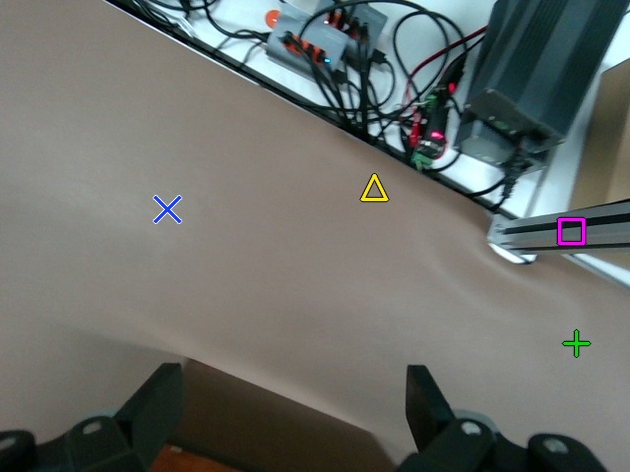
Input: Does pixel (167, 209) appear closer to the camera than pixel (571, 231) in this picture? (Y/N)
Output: N
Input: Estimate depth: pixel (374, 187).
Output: 0.526 metres
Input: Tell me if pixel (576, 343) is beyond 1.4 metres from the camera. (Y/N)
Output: N
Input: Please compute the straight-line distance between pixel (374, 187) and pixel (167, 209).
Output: 0.273 metres
